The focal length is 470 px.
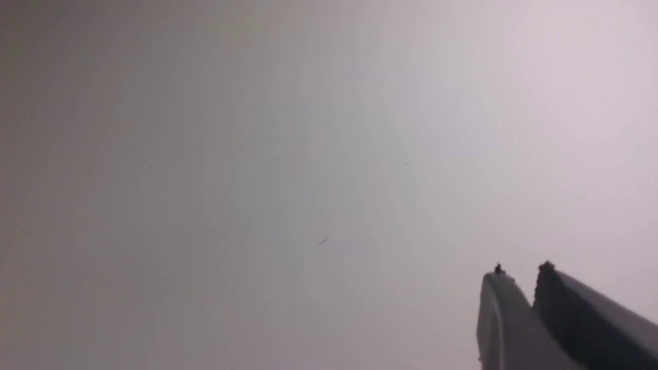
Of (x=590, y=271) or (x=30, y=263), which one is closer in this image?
(x=590, y=271)

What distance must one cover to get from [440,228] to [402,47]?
0.338 meters

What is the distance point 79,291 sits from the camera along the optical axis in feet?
2.853

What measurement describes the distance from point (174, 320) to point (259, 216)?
0.789 feet

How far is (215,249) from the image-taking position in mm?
842

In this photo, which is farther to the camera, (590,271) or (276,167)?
(276,167)

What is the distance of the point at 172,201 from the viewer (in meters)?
0.871

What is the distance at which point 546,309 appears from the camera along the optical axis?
99 mm

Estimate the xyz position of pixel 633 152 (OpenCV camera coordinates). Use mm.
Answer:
(490, -69, 780)

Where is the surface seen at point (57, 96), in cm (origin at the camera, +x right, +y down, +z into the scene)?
(-57.3, -19.9, 95.7)

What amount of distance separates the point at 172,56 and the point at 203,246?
0.389 meters

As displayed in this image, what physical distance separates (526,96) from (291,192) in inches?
17.51

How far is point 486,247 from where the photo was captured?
771 millimetres

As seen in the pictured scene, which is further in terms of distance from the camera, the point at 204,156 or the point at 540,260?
the point at 204,156

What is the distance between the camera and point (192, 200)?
0.865 meters

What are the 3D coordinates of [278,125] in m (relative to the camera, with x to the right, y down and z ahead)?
(-0.112, -0.126, 0.862)

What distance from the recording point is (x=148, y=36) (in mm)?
950

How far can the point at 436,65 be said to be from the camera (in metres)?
0.840

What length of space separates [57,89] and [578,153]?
1006 millimetres

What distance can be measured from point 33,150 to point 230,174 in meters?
0.423

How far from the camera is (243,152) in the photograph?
864mm
